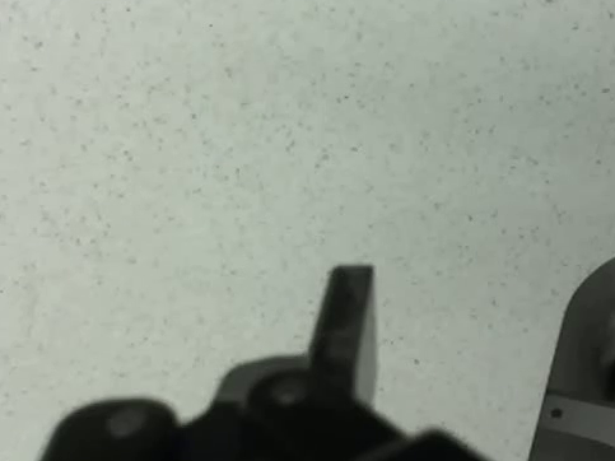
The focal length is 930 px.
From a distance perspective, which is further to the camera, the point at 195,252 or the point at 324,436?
the point at 195,252

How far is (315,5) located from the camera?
0.37 metres

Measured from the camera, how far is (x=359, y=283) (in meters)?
0.15

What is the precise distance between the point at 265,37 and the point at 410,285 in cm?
13.1

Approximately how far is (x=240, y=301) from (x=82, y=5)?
0.15m

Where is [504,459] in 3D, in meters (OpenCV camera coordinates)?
(0.100, 0.116, 0.470)

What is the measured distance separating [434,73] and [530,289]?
0.375 ft

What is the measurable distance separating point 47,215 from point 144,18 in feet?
0.33

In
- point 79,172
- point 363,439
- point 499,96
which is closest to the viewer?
point 363,439

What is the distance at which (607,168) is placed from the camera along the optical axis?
39.5 cm

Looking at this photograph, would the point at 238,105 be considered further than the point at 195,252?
No

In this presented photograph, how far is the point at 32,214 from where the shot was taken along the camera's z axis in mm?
425

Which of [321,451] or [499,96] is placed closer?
[321,451]

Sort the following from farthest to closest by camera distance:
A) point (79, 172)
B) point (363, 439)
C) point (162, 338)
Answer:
point (162, 338), point (79, 172), point (363, 439)

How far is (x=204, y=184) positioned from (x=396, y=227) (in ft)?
0.28

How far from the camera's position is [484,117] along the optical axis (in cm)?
38.9

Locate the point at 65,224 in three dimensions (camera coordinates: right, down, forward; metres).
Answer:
(-0.103, -0.003, 0.426)

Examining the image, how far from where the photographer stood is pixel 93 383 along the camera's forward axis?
464 mm

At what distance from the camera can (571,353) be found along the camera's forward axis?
1.977 feet

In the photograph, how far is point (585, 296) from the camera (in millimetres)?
441

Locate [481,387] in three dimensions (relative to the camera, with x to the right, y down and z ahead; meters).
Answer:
(0.085, 0.077, 0.452)

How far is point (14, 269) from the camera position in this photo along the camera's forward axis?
437 mm

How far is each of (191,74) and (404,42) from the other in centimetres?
8.8
